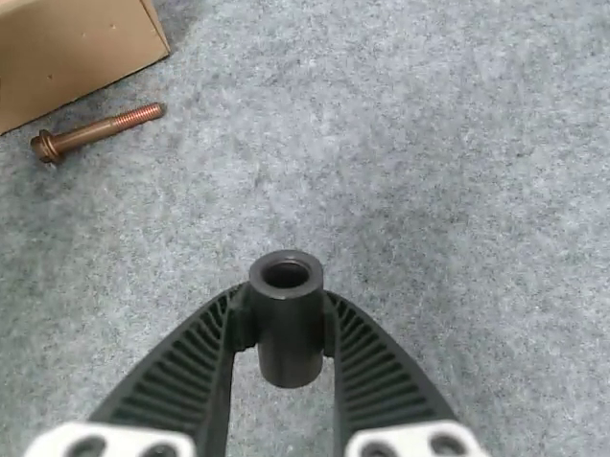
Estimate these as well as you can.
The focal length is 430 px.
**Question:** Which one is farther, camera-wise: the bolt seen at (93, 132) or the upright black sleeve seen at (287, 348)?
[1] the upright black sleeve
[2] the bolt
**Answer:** 2

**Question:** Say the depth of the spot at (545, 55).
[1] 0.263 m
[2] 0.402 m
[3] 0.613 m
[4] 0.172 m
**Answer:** 1

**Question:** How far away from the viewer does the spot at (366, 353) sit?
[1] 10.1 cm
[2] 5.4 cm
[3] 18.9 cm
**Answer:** 1

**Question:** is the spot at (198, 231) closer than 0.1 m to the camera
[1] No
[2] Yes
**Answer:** 1

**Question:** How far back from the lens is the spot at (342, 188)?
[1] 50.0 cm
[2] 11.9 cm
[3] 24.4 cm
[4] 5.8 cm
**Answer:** 3

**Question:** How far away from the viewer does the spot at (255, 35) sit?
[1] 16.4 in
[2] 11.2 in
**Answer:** 2

